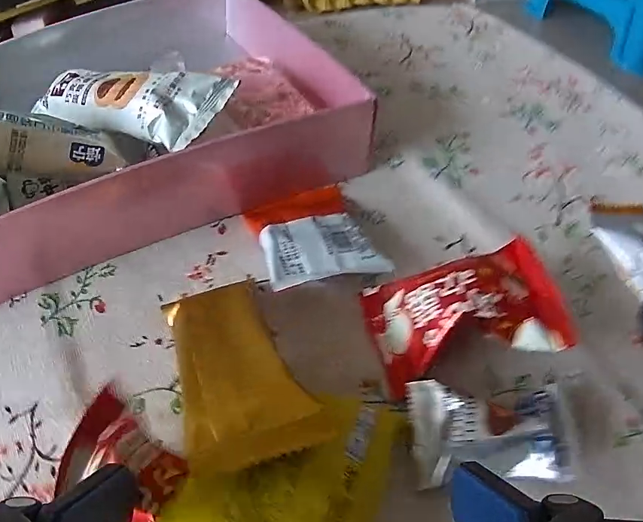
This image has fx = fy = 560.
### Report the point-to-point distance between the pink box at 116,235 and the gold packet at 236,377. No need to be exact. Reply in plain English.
distance from the pink box at 116,235 to the gold packet at 236,377 is roughly 10 centimeters

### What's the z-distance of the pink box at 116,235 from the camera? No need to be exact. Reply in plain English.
The z-distance from the camera to the pink box at 116,235 is 22 centimeters.

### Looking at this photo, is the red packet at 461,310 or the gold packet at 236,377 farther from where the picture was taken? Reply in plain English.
Of the red packet at 461,310 and the gold packet at 236,377, the one sitting further away is the red packet.

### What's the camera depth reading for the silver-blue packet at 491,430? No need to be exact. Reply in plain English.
The z-distance from the camera to the silver-blue packet at 491,430 is 16 centimeters.

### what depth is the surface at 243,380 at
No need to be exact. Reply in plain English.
From the lens, the surface at 243,380 is about 15 centimeters away.

